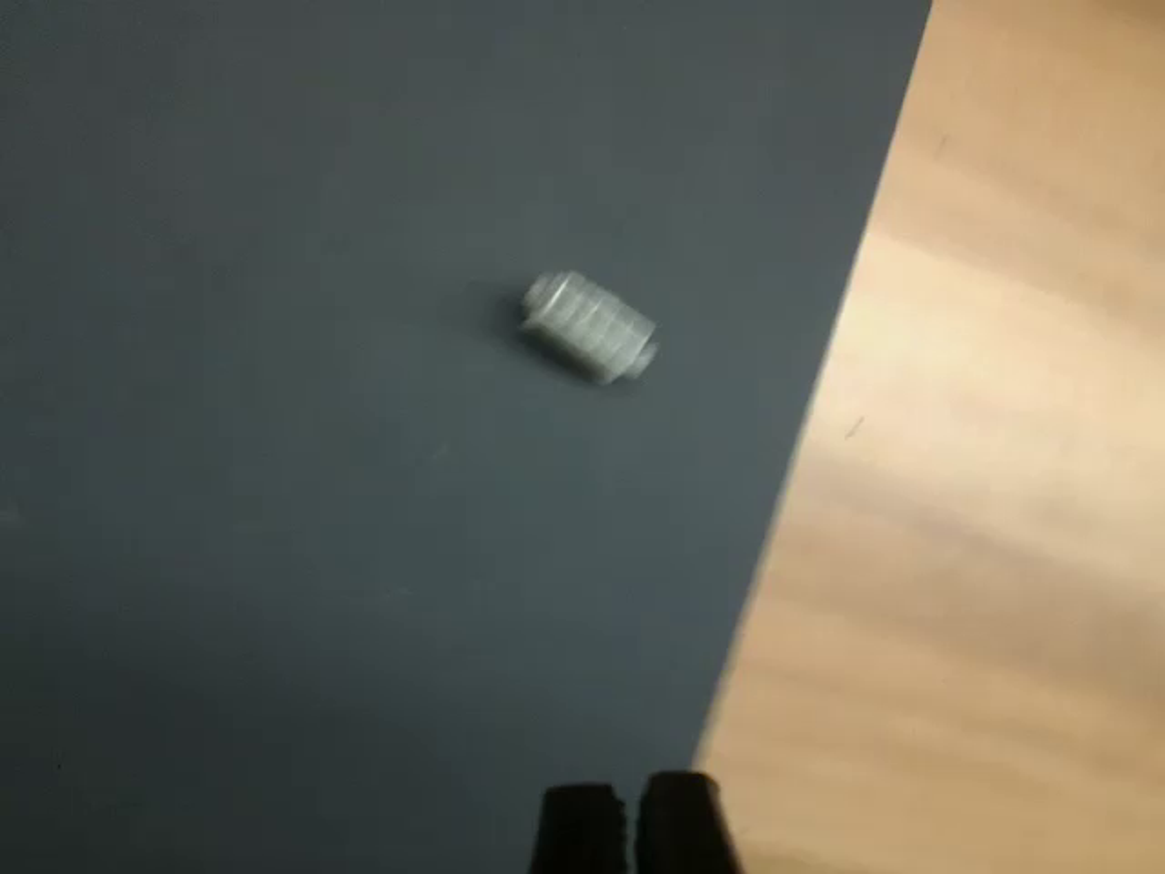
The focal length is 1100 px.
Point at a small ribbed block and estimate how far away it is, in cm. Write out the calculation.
Location: (590, 326)
Edge pixels: (530, 285), (646, 367)
Span in the image = sqrt((646 - 530)^2 + (367 - 285)^2) = 142 px
Actual span ≈ 3.3 cm
Depth = focal length * actual span / span in the image = 1100 * 3.3 / 142 = 25.6 cm
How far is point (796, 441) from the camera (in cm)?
27.6
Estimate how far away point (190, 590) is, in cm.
24.6
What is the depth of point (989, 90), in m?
0.286
